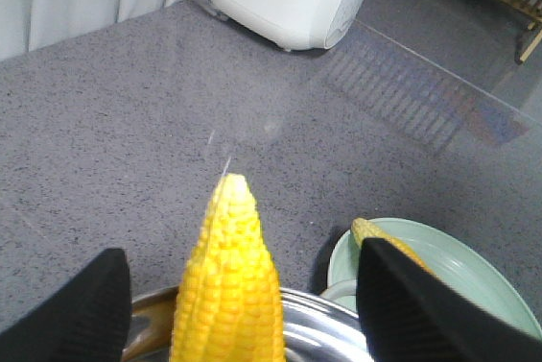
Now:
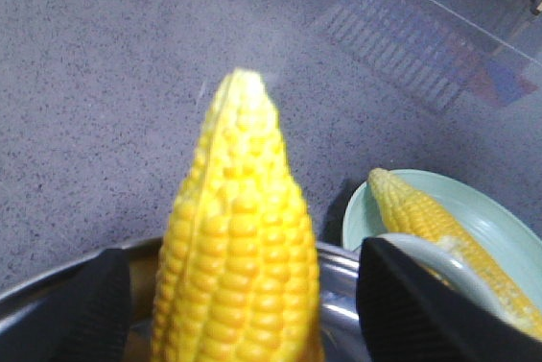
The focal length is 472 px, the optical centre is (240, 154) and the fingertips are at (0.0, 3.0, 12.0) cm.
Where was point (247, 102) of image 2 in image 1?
[235, 197]
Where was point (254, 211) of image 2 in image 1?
[238, 271]
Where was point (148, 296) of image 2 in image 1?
[164, 328]
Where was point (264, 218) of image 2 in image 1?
[244, 275]
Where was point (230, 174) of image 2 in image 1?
[223, 246]
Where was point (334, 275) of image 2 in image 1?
[299, 311]
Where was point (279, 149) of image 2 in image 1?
[255, 228]
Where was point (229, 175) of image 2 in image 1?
[222, 246]
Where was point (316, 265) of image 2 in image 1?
[279, 306]
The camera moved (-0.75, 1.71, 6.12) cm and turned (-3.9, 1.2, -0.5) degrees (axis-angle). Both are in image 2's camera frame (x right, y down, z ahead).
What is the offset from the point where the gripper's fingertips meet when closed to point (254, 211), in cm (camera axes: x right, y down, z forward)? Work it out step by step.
Match in image 1: (238, 271)
Lens distortion: small
Corrected for the turn = (238, 271) rotated by (3.9, -1.2, 0.5) degrees = (227, 237)
Disparity in x = 227 - 254 = -27 px
Pixels from centre = 227 - 240 = -13 px
Depth = (focal length * move right - pixels from centre * move ahead) / disparity = (472 * (-0.75) - (-13) * 6.12) / (-27) = (-354 - (-79.56)) / (-27) = -274.44 / (-27) = 10.2 cm
Right of the camera = (x - centre x) * depth / focal length = (254 - 240) * 10.2 / 472 = 0.3 cm
Down from the camera = (y - centre y) * depth / focal length = (211 - 154) * 10.2 / 472 = 1.2 cm
From the fingertips = (right, down, depth) - fingertips = (0.3, 1.2, 10.2) - (0.0, 3.0, 12.0) = (0.3, -1.8, -1.8) cm
Between the fingers? no
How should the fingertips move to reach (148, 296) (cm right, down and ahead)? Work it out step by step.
Match in image 1: (164, 328)
Lens distortion: small, but the shift is too small to rely on once the turn is undone
Depth by eye ≈ 13.6 cm
Right of the camera = (x - centre x) * depth / focal length = (148 - 240) * 13.6 / 472 = -2.7 cm
Down from the camera = (y - centre y) * depth / focal length = (296 - 154) * 13.6 / 472 = 4.1 cm
From the fingertips = (right, down, depth) - fingertips = (-2.7, 4.1, 13.6) - (0.0, 3.0, 12.0) = (-2.7, 1.1, 1.6) cm
Between the fingers? maybe
